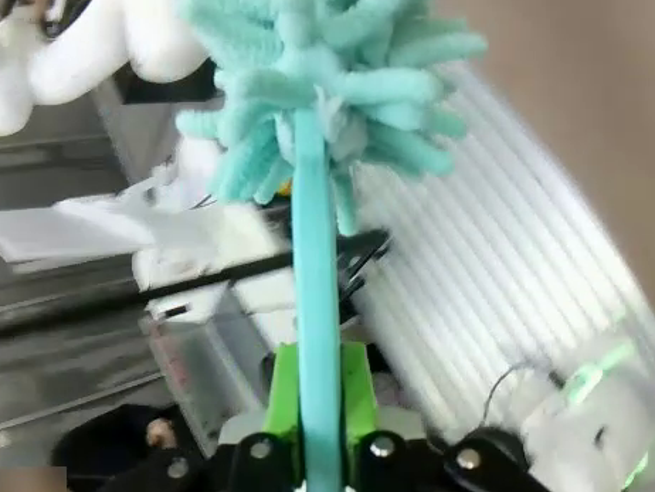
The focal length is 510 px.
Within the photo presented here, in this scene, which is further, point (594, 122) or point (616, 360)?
point (616, 360)

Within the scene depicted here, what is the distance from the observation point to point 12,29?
0.712 m

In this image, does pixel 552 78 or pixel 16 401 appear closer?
pixel 552 78

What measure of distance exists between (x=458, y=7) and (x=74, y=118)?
3647mm

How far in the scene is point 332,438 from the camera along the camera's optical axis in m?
0.110

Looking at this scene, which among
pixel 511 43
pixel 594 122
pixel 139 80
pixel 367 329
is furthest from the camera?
pixel 139 80

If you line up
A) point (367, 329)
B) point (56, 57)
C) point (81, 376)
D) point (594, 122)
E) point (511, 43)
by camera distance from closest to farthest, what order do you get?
1. point (594, 122)
2. point (511, 43)
3. point (56, 57)
4. point (367, 329)
5. point (81, 376)

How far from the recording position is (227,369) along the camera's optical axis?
3.712 feet

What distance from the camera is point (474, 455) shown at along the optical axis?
0.095 metres

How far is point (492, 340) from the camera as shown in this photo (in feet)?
2.507

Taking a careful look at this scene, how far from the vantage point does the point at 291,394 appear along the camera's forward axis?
11.8 centimetres

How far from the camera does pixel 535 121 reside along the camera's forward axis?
20.59 inches

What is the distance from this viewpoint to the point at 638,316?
588 millimetres

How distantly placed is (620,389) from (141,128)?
3.271m

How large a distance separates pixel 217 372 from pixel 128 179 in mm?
2716

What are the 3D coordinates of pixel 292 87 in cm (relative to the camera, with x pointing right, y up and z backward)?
(-0.8, 3.6, -11.3)

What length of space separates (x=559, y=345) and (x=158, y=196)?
933 mm

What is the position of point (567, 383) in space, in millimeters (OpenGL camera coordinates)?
(339, -191, -649)

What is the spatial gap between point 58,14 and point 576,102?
7.377ft

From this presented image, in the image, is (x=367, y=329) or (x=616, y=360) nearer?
(x=616, y=360)

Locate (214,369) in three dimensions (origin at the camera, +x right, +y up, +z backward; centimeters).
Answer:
(-25.6, -28.1, -112.4)

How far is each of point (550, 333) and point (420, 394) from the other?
285 millimetres

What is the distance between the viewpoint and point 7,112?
706 millimetres
